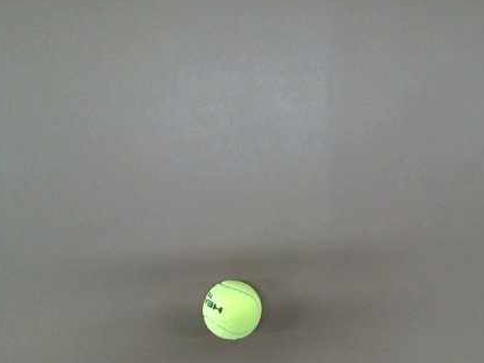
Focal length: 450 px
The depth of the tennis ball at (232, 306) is 47.4 cm.
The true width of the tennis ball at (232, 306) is 6.4 cm.
